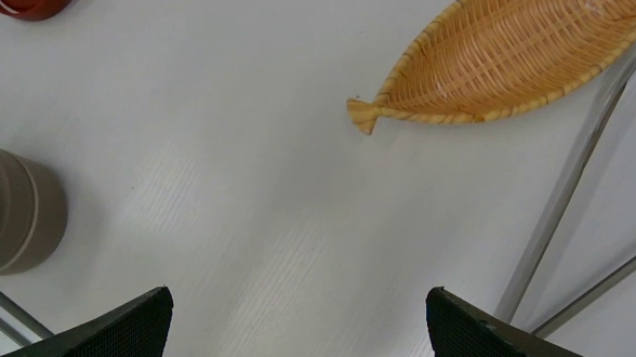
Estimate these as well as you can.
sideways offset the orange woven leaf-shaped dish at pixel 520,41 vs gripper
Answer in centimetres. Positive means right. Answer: +17.3
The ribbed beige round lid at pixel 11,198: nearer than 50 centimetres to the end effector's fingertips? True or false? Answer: True.
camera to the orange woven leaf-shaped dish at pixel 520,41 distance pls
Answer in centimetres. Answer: 33.0
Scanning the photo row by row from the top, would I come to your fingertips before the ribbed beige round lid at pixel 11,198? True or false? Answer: False.
